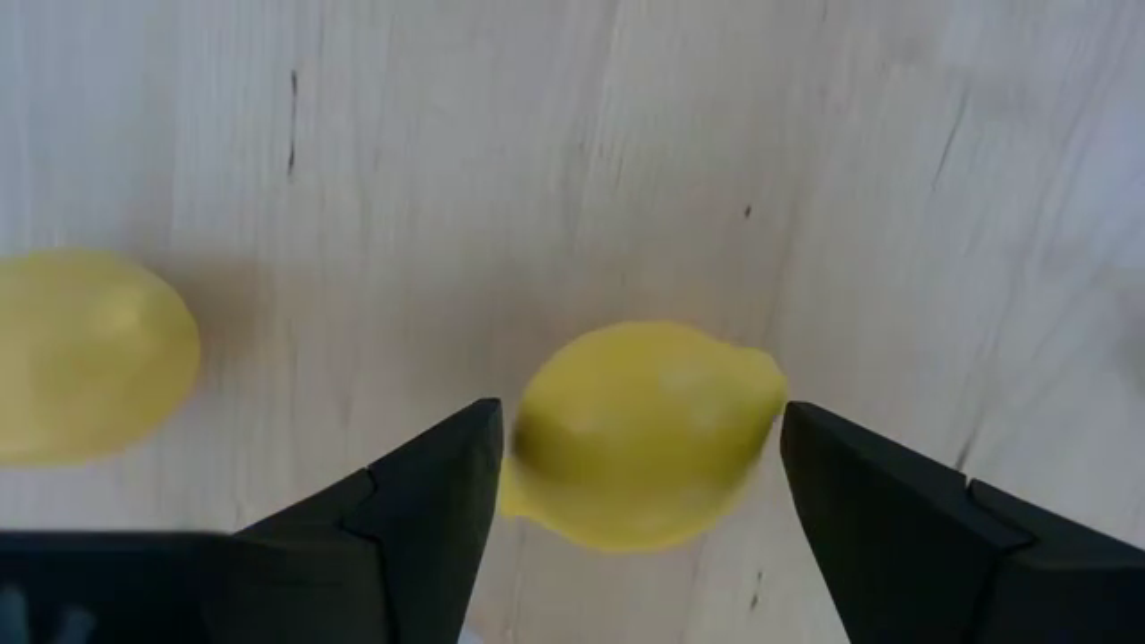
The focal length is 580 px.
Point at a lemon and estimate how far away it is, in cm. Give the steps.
Pixel: (646, 430)
Endpoints: (523, 397), (750, 474)
Apparent span = √((750 - 523)² + (474 - 397)²) = 240 px
True span ≈ 4.5 cm
Depth = focal length × true span / apparent span = 580 × 4.5 / 240 = 10.9 cm
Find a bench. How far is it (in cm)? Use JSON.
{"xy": [535, 145], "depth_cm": 12.2}
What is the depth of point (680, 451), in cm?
10.3
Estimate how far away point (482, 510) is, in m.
0.093
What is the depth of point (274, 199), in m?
0.125
